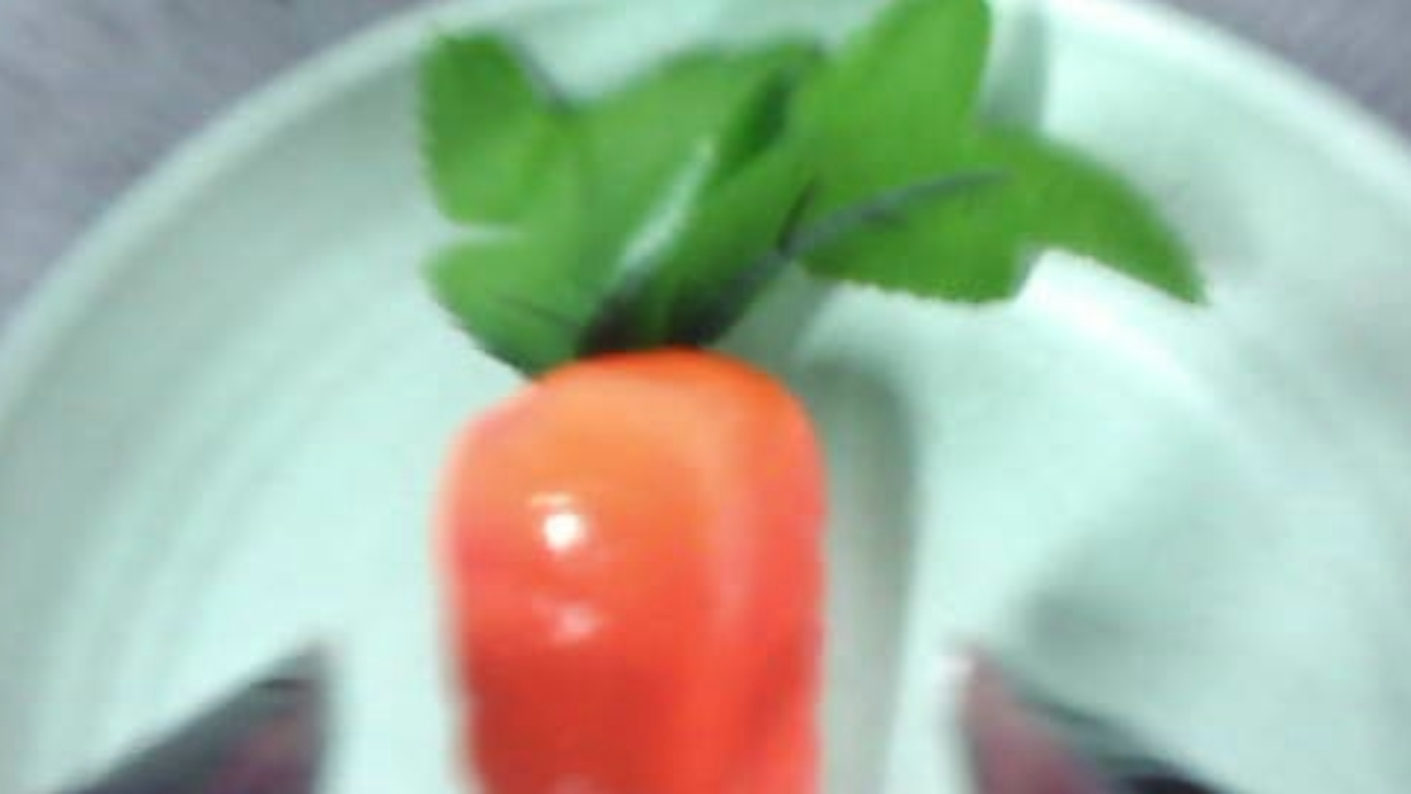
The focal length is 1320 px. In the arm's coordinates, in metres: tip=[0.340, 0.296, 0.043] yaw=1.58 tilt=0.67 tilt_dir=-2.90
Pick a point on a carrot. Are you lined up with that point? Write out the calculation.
Carrot: at (642, 689)
Where the gripper would land if lowered vertically: (648, 672)
Offset right in the image ~ 0.002 m
Offset up in the image ~ -0.003 m
Image right, in the arm's axes = (cos(yaw), sin(yaw)) = (cos(1.58), sin(1.58)) = (-0.009, 1.000)
Image up, in the arm's axes = (-sin(yaw), cos(yaw)) = (-1.000, -0.009)
Move = offset right * image right + offset up * image up = 0.002 * (-0.009, 1.000) + (-0.003) * (-1.000, -0.009) = (0.003, 0.002) m
Target = tip + move = (0.340, 0.296) + (0.003, 0.002) = (0.343, 0.298) m
Length of the move = sqrt(0.003**2 + 0.002**2) = 0.004 m
Lined up (within 0.02 m)? 0.004 < 0.02, so yes
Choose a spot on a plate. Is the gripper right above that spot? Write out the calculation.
Plate: at (130, 480)
Where the gripper would land if lowered vertically: (648, 672)
Offset right in the image ~ -0.074 m
Offset up in the image ~ 0.028 m
Image right, in the arm's axes = (cos(yaw), sin(yaw)) = (cos(1.58), sin(1.58)) = (-0.009, 1.000)
Image up, in the arm's axes = (-sin(yaw), cos(yaw)) = (-1.000, -0.009)
Move = offset right * image right + offset up * image up = -0.074 * (-0.009, 1.000) + 0.028 * (-1.000, -0.009) = (-0.027, -0.074) m
Target = tip + move = (0.340, 0.296) + (-0.027, -0.074) = (0.313, 0.222) m
Length of the move = sqrt((-0.027)**2 + (-0.074)**2) = 0.079 m
Lined up (within 0.02 m)? 0.079 >= 0.02, so no
